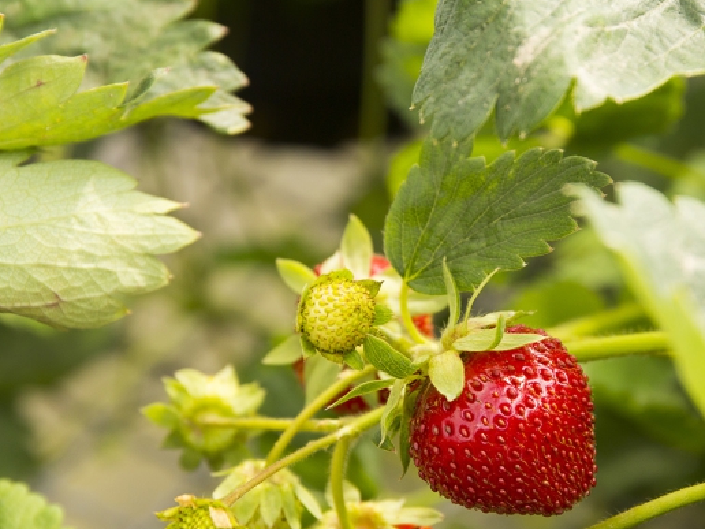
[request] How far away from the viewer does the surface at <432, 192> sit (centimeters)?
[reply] 26.5 cm
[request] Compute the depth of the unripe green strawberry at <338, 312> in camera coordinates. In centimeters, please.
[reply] 25.1 cm
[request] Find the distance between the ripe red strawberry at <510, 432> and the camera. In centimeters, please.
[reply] 25.6 cm
